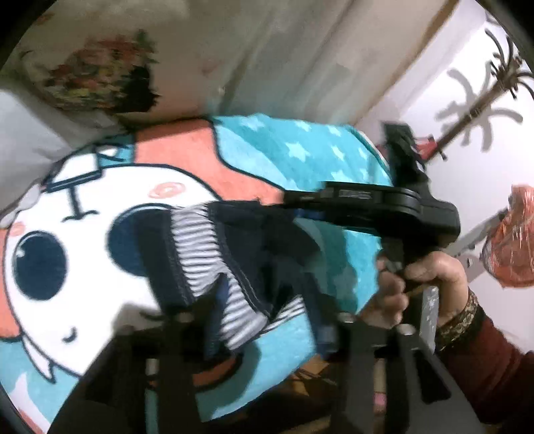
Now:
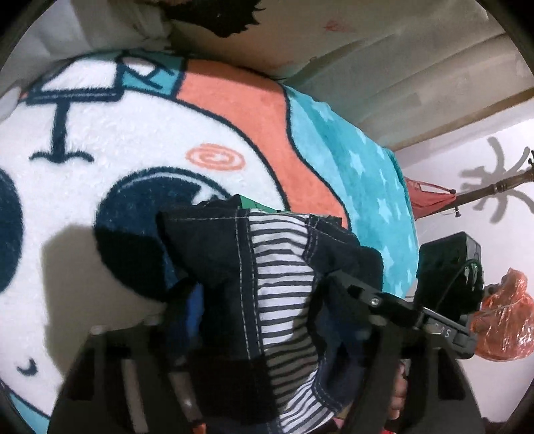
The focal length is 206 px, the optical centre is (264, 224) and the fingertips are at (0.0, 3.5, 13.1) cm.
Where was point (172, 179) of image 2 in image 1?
[143, 210]
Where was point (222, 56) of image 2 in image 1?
[156, 120]
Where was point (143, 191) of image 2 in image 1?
[129, 221]
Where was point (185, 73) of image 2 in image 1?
[135, 144]
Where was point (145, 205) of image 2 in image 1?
[131, 228]
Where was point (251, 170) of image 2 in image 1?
[191, 189]
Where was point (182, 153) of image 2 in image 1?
[146, 194]
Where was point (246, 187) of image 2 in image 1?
[189, 201]
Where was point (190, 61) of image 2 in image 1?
[137, 134]
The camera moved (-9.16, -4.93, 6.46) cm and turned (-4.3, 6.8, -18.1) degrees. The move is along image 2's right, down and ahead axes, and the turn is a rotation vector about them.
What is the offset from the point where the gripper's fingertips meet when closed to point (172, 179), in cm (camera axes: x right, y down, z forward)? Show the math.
Match in image 1: (143, 210)
Lens distortion: too large to triangulate
Estimated depth ≈ 12.5 cm
Right of the camera ≈ -6.2 cm
Down from the camera ≈ -3.0 cm
Offset = (right, down, depth) - fingertips = (-6.2, -3.0, 12.5) - (0.0, 3.5, 13.1) = (-6.2, -6.5, -0.6) cm
Between the fingers? no
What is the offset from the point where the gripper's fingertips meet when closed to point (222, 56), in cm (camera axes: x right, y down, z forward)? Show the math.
Match in image 1: (156, 120)
Lens distortion: too large to triangulate
Estimated depth ≈ 16.7 cm
Right of the camera ≈ -4.7 cm
Down from the camera ≈ -18.5 cm
Offset = (right, down, depth) - fingertips = (-4.7, -18.5, 16.7) - (0.0, 3.5, 13.1) = (-4.7, -22.0, 3.6) cm
Between the fingers? no
